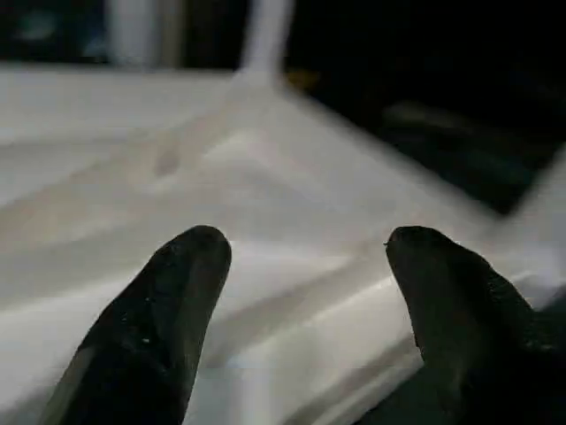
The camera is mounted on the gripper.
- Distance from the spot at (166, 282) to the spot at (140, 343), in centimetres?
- 1.6 cm
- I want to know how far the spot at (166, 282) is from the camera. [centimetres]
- 8.0 cm
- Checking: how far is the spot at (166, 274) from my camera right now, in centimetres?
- 8.2 cm
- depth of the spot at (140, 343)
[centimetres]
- 6.7 cm
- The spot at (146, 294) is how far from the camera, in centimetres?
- 7.6 cm
